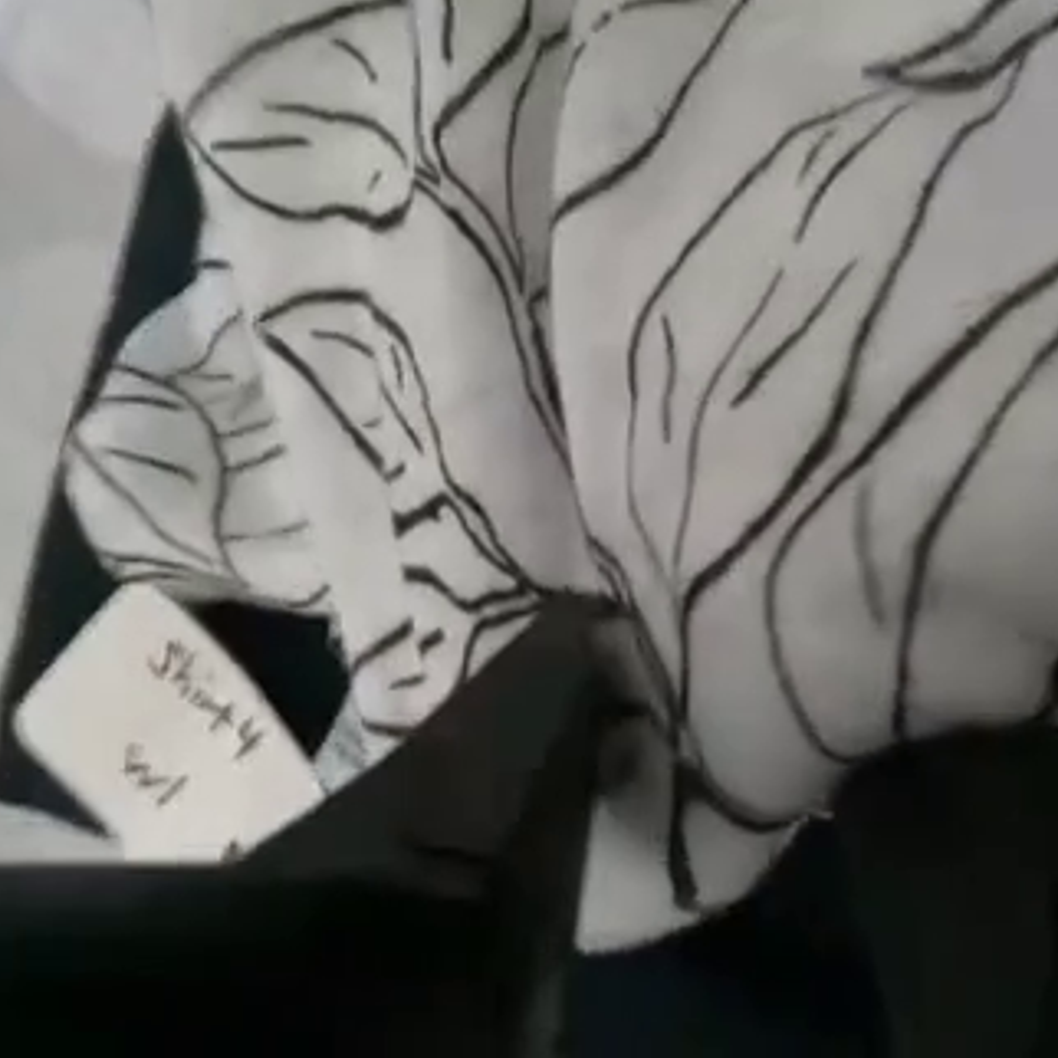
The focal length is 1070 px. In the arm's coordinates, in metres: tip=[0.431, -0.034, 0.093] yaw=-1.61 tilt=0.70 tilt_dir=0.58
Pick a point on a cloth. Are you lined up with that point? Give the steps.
Cloth: pixel (747, 711)
Spot straight below the gripper: (703, 651)
Offset right in the image ~ 0.010 m
Offset up in the image ~ -0.006 m
Image right, in the arm's axes = (cos(yaw), sin(yaw)) = (cos(-1.61), sin(-1.61)) = (-0.039, -0.999)
Image up, in the arm's axes = (-sin(yaw), cos(yaw)) = (0.999, -0.039)
Move = offset right * image right + offset up * image up = 0.010 * (-0.039, -0.999) + (-0.006) * (0.999, -0.039) = (-0.006, -0.010) m
New position = tip + move = (0.431, -0.034) + (-0.006, -0.010) = (0.425, -0.044) m
Distance to move = sqrt((-0.006)**2 + (-0.010)**2) = 0.012 m
Lined up (within 0.02 m)? 0.012 < 0.02, so yes
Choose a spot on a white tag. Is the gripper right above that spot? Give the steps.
White tag: pixel (172, 734)
Spot straight below the gripper: (703, 651)
Offset right in the image ~ -0.106 m
Offset up in the image ~ -0.012 m
Image right, in the arm's axes = (cos(yaw), sin(yaw)) = (cos(-1.61), sin(-1.61)) = (-0.039, -0.999)
Image up, in the arm's axes = (-sin(yaw), cos(yaw)) = (0.999, -0.039)
Move = offset right * image right + offset up * image up = -0.106 * (-0.039, -0.999) + (-0.012) * (0.999, -0.039) = (-0.008, 0.106) m
New position = tip + move = (0.431, -0.034) + (-0.008, 0.106) = (0.423, 0.072) m
Distance to move = sqrt((-0.008)**2 + 0.106**2) = 0.106 m
Lined up (within 0.02 m)? 0.106 >= 0.02, so no
